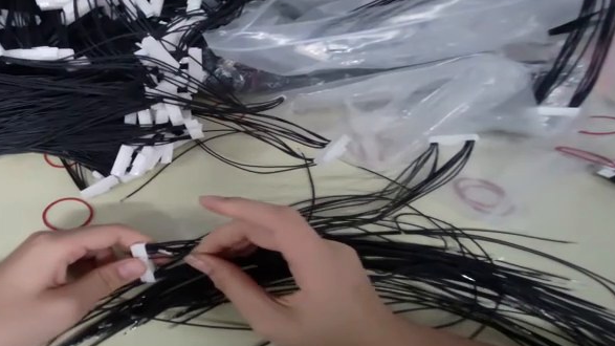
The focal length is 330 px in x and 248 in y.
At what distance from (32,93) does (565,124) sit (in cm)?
45.6

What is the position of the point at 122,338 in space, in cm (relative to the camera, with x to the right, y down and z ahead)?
(-9.7, 12.4, 16.1)

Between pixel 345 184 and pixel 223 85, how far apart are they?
0.524 ft

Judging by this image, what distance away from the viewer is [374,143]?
0.330 meters

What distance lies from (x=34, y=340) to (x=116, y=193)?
13.9cm

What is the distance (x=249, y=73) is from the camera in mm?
323

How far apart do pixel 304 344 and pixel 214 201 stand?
0.299 ft

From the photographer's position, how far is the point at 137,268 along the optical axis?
0.160 metres

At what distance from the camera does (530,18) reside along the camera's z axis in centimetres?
30.6

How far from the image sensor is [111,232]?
15.5cm

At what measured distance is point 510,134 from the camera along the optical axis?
1.355 ft

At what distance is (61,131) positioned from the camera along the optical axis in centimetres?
20.3

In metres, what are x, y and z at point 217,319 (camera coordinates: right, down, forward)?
(-0.050, 0.116, 0.192)

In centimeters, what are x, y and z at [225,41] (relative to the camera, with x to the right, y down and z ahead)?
(-6.0, -13.7, 25.7)

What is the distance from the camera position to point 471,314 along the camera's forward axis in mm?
260

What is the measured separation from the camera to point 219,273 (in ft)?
0.539

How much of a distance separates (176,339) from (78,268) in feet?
0.255
